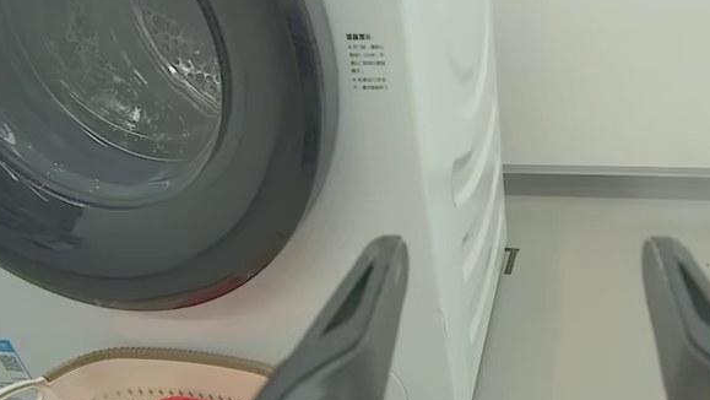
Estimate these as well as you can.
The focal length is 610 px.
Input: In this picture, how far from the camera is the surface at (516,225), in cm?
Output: Estimated at 112.1 cm.
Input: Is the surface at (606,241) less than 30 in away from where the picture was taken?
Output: no
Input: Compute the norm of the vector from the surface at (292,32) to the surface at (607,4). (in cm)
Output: Close to 71.9 cm.
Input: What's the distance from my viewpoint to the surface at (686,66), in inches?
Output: Estimated at 38.0 in.
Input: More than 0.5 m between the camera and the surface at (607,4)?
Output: yes
